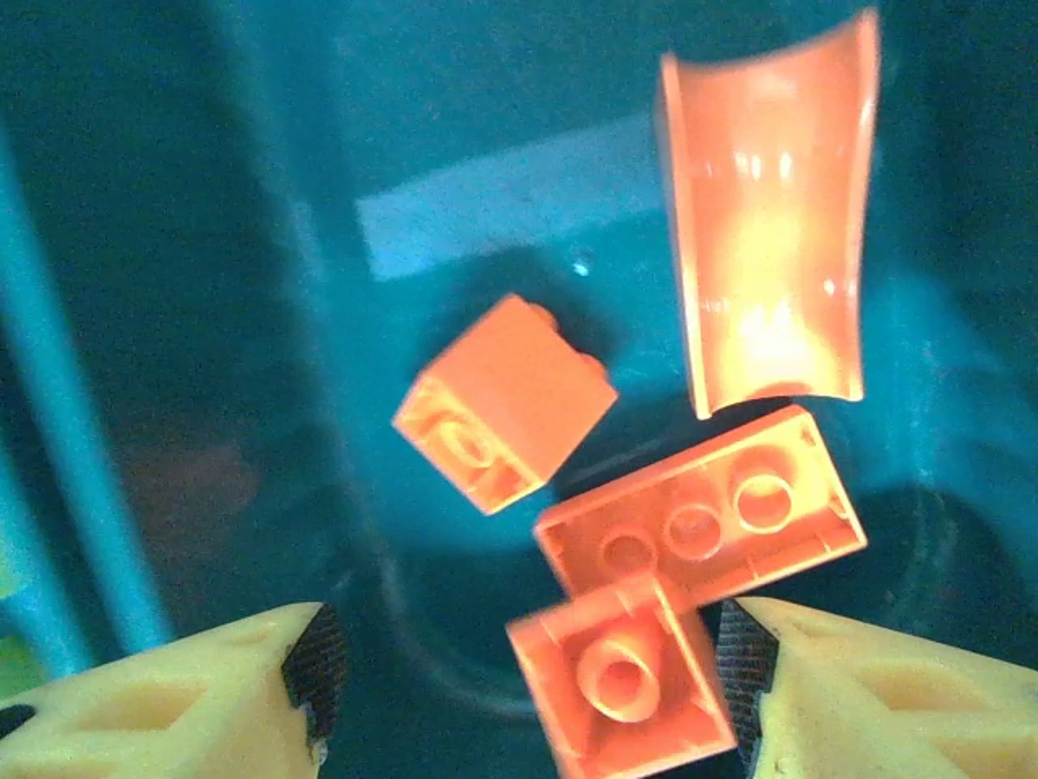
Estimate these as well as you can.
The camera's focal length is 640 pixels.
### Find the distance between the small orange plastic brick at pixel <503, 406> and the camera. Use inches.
Somewhere near 4.9 inches.

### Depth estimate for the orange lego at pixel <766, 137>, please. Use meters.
Around 0.104 meters.

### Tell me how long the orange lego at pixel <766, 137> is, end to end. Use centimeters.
My estimate is 6.2 centimeters.

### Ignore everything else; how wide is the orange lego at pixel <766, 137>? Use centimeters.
About 3.3 centimeters across.

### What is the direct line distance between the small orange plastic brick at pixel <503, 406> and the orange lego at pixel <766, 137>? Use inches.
My estimate is 2.6 inches.

